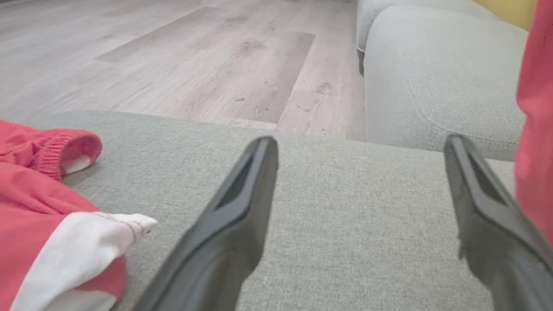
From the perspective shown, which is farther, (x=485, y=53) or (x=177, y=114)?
(x=177, y=114)

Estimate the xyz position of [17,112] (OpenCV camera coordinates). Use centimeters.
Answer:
(-67.2, -11.8, 124.2)

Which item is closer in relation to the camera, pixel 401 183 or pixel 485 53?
pixel 401 183

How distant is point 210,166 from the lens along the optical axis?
37.0cm

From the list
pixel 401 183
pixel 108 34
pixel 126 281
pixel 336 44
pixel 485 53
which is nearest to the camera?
pixel 126 281

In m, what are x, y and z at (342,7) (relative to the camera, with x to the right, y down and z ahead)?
(0.498, -1.146, 3.196)

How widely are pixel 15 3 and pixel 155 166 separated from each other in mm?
2340

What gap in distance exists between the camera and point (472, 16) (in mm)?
1309

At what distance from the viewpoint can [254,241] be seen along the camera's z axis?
0.287ft

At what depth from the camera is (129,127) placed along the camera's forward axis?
0.44m

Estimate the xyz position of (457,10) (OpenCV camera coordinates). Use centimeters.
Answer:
(68.8, -55.8, 151.1)

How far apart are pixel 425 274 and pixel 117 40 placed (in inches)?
73.07

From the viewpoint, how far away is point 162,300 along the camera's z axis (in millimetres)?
70

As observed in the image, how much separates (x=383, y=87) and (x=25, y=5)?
203.6cm

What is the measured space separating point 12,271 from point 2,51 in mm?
1718

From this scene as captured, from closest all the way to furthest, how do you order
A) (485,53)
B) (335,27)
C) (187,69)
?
(485,53)
(187,69)
(335,27)

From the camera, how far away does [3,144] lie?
35.8 centimetres

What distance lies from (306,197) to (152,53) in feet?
5.22

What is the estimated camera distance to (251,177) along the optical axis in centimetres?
9.3

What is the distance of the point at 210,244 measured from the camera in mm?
79

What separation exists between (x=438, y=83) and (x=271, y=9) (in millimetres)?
2303

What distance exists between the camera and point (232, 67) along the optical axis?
5.626ft

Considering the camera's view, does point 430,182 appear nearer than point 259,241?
No
